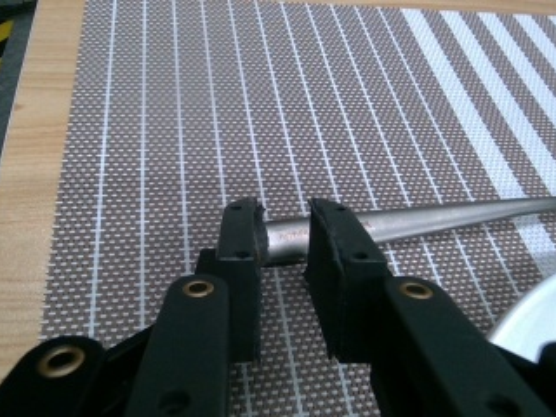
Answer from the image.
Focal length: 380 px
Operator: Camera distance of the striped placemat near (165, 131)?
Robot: 0.131 meters
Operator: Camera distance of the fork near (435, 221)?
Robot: 0.130 meters
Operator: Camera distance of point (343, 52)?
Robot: 0.172 meters
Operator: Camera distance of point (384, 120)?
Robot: 0.154 meters
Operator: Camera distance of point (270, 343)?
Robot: 0.103 meters
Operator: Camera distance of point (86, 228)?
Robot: 0.107 meters
